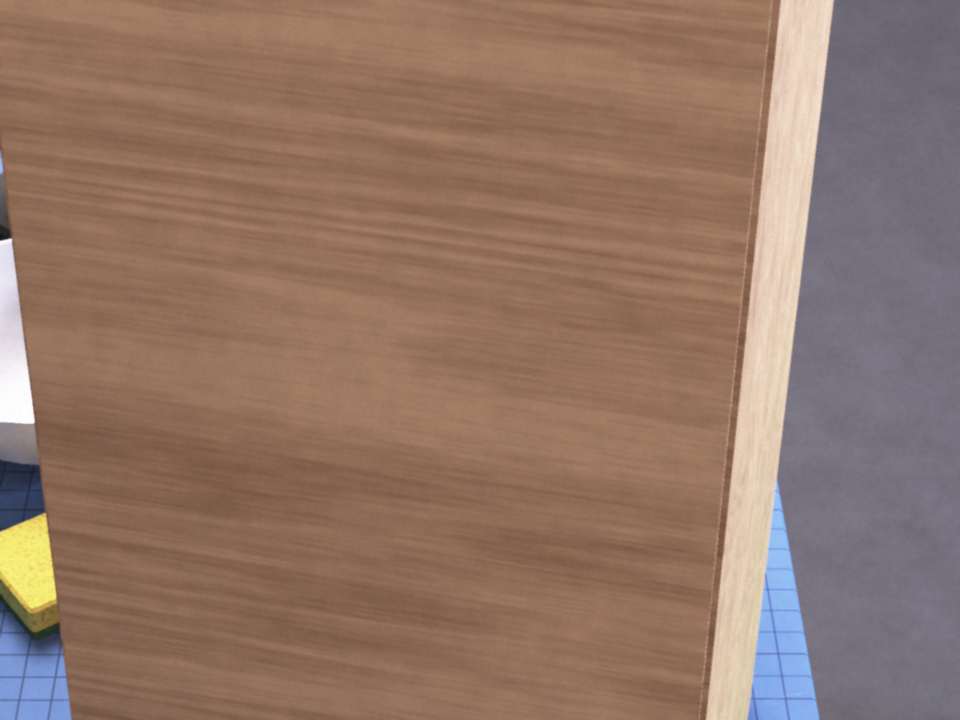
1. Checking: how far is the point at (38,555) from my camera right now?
Close to 1.41 m.
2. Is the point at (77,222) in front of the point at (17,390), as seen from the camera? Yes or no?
yes
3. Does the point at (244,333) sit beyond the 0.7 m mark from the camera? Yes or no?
yes
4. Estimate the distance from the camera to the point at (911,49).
The depth is 3.28 m.
